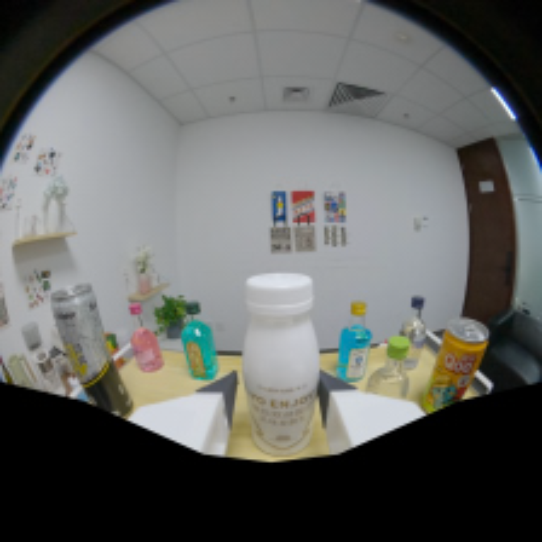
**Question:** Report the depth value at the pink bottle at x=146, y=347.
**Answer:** 9.3 in

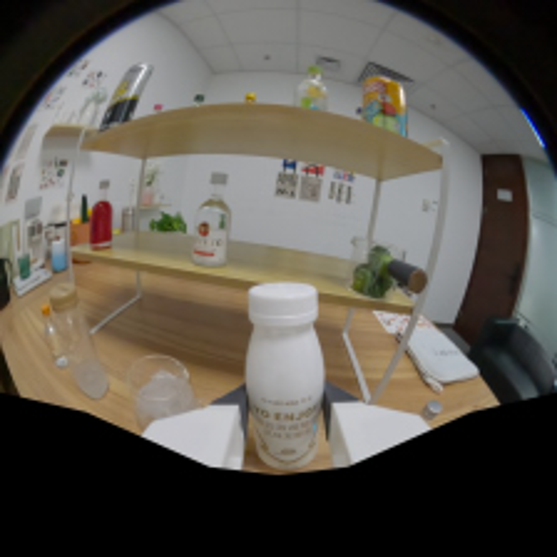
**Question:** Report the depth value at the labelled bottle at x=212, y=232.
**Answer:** 8.1 in

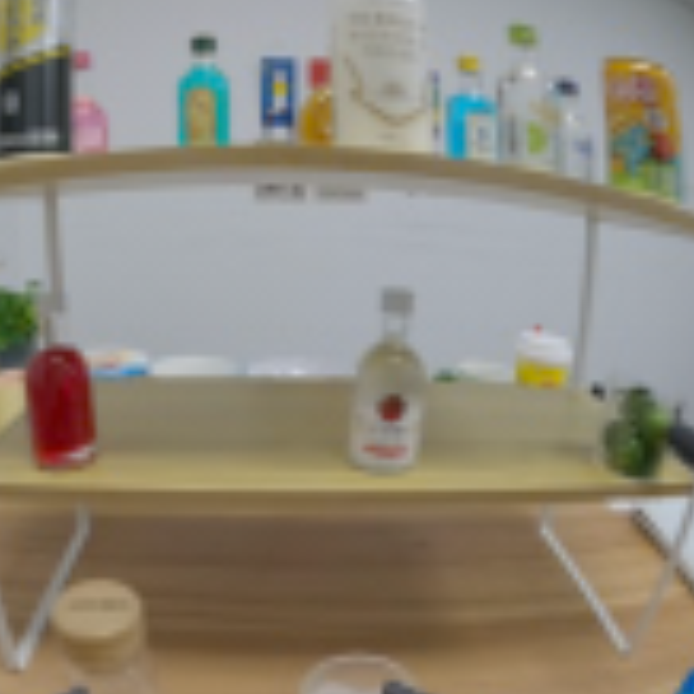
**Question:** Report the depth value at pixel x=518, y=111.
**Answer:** 11.1 in

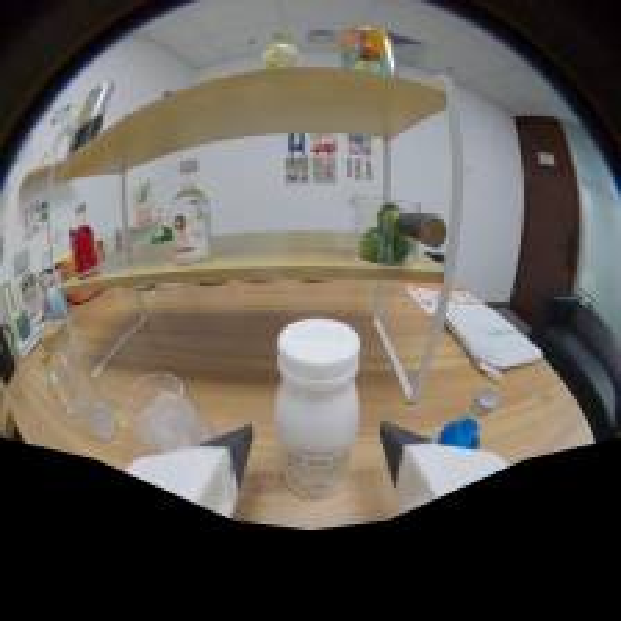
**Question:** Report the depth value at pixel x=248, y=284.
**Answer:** 24.1 in

